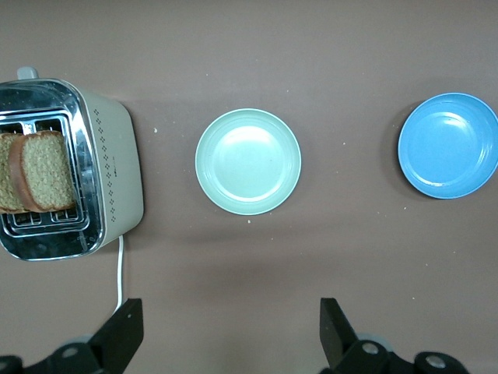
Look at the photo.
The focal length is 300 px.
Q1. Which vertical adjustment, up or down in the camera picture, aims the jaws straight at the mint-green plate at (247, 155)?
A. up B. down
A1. A

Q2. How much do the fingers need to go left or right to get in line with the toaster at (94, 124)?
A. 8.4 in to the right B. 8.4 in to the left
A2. B

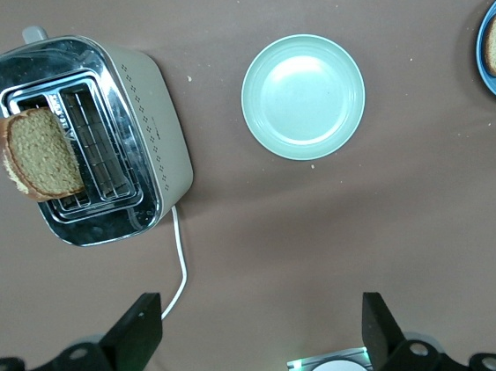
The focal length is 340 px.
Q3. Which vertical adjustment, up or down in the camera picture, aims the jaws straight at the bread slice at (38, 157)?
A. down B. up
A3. B

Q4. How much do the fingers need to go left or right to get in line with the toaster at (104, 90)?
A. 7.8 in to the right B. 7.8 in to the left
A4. B

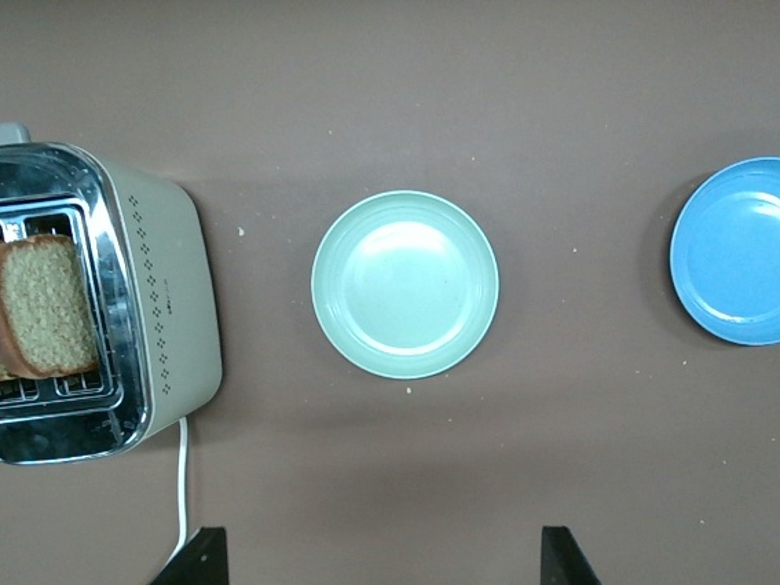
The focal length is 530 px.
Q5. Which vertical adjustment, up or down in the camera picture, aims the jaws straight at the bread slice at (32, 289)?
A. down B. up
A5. B

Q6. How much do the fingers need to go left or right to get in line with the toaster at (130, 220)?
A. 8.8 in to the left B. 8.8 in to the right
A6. A

